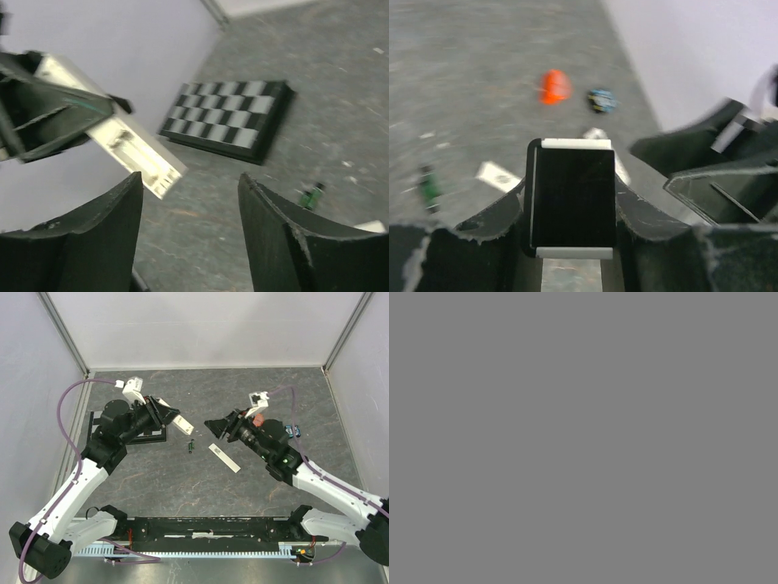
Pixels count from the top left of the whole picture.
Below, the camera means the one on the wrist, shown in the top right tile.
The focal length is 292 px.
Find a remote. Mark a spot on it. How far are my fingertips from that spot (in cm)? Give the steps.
Where the fingertips would meet: pixel (571, 167), depth ≈ 14.9 cm
Remote: pixel (573, 201), depth ≈ 7.3 cm
Ahead = object depth − fingertip depth = 7.3 − 14.9 = -7.6 cm
Right of the fingertips ≈ 0.2 cm
Down from the fingertips ≈ -0.1 cm
Distance = √(ahead² + right² + down²) = √((-7.6)² + 0.2² + (-0.1)²) = 7.6 cm
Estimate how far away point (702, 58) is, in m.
0.747
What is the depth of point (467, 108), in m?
0.450
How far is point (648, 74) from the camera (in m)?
0.848
